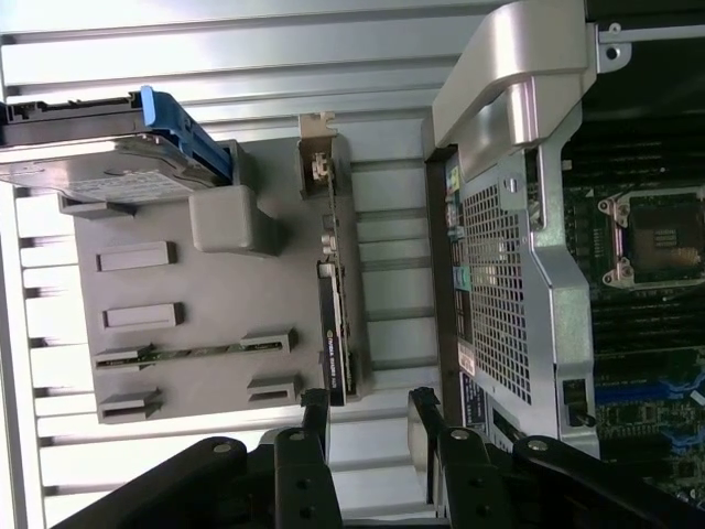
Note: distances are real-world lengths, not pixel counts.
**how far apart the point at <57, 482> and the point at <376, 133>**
Around 38.0 cm, point to point.

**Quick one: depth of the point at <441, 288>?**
32.9 cm.

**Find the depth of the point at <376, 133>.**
About 34.4 cm.

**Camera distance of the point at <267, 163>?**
That's 33.7 cm.

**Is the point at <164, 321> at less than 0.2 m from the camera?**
no

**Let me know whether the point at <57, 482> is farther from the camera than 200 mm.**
yes

